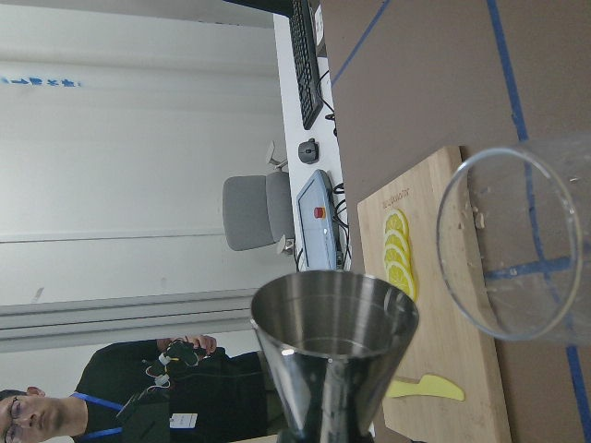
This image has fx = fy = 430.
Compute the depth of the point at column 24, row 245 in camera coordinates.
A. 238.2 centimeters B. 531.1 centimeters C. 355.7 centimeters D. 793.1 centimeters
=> A
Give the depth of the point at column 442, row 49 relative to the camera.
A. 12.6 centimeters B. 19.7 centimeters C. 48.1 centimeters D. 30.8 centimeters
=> C
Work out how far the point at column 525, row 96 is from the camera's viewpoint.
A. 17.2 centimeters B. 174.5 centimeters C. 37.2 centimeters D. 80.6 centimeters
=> C
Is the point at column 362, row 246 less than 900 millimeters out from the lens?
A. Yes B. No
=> A
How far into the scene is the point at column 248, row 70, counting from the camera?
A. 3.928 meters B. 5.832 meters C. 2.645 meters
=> C
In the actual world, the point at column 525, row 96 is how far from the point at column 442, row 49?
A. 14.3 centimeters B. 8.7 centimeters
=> A
